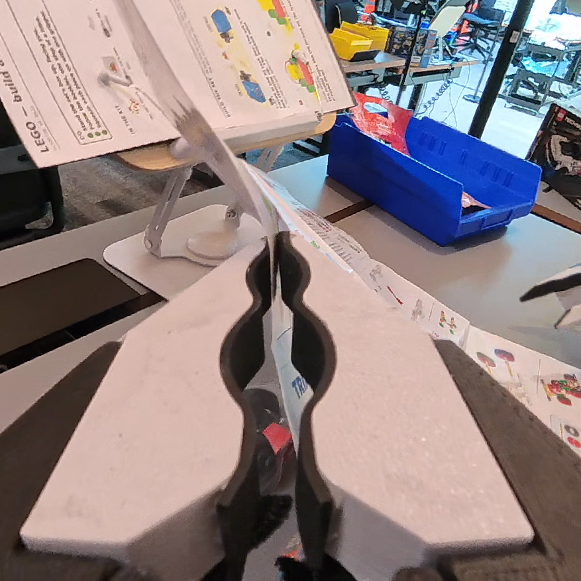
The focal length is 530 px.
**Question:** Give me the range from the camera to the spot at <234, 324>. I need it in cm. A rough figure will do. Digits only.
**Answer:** 10

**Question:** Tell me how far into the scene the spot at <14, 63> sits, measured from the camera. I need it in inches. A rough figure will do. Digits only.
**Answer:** 16

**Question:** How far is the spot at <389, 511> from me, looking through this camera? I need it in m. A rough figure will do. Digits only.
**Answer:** 0.07

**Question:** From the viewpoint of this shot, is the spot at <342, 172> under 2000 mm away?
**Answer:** yes

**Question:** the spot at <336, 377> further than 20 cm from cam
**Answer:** no

